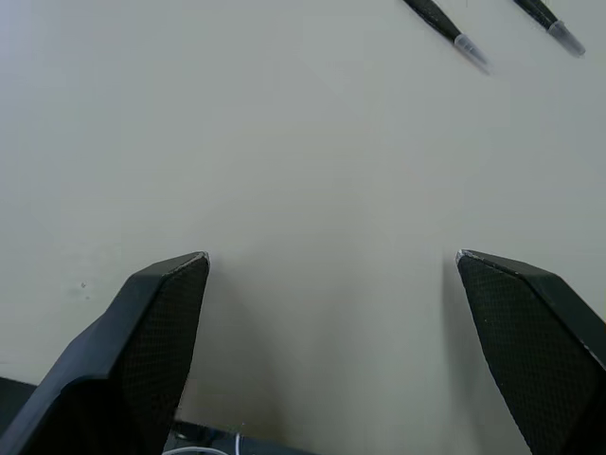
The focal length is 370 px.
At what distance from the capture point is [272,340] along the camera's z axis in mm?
93

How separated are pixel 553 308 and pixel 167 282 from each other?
0.231 feet

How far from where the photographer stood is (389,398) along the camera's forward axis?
91mm

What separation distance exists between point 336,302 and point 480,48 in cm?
13.6

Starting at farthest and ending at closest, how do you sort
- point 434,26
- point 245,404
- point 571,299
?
point 434,26 → point 245,404 → point 571,299

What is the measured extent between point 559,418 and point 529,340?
13 mm

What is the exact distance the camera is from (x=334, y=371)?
0.303 feet

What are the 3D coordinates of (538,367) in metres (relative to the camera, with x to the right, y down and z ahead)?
(0.043, 0.026, 0.067)

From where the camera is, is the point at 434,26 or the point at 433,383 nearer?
the point at 433,383

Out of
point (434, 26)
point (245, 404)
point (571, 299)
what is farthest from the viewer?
point (434, 26)

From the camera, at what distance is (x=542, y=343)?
0.218ft

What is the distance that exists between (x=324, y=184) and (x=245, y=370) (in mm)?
59

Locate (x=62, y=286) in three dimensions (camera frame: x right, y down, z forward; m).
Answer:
(-0.062, 0.016, 0.095)

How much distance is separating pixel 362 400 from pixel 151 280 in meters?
0.06

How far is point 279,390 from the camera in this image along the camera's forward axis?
0.293ft

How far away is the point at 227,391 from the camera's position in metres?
0.09

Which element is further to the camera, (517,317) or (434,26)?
(434,26)

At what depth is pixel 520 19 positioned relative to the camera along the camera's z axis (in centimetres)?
17.7

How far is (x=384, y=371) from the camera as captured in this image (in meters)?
0.09

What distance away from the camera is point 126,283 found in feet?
0.23

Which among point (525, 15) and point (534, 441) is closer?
point (534, 441)

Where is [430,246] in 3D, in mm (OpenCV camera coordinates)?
(37, 6, 109)
